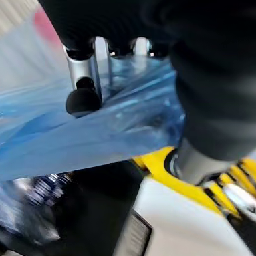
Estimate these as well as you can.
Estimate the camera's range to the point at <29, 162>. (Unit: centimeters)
around 16.9 cm

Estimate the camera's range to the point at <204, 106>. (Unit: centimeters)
around 6.7 cm

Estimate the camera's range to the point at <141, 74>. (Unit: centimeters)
around 14.5 cm

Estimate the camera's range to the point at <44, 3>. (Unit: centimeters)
around 8.1 cm

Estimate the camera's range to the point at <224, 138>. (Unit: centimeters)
around 7.3 cm

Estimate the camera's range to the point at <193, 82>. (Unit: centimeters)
around 6.3 cm

